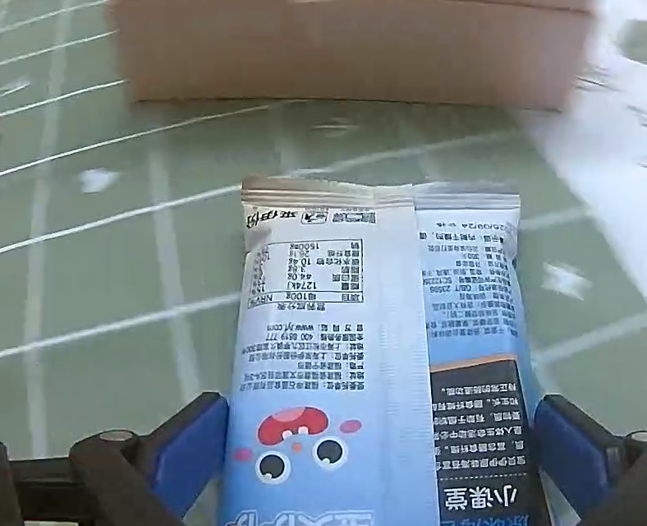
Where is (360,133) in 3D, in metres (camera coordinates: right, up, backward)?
(0.014, 0.051, -0.240)

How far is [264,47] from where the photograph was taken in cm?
23.8

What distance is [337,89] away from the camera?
0.250 m

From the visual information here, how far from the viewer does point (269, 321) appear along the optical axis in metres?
0.145

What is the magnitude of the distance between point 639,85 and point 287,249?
211mm

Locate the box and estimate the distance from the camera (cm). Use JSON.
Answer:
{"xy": [349, 51], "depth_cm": 23.6}

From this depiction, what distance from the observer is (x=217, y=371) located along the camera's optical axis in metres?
0.175

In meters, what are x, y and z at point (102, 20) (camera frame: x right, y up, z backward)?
(-0.129, 0.137, -0.316)

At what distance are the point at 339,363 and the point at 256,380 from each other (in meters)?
0.019

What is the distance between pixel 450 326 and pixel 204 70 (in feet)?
0.540

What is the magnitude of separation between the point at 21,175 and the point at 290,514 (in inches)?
7.50

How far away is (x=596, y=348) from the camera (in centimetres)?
17.4

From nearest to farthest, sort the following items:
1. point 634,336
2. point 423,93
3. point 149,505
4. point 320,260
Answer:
point 149,505, point 320,260, point 634,336, point 423,93

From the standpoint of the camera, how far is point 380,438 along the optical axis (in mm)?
126

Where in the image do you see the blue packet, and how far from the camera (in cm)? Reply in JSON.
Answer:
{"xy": [373, 363], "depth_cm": 13.6}

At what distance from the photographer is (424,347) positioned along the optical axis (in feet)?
0.453

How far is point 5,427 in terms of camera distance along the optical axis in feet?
0.538

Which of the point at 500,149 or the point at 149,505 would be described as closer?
the point at 149,505

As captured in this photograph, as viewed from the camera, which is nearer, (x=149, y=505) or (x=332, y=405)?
(x=149, y=505)
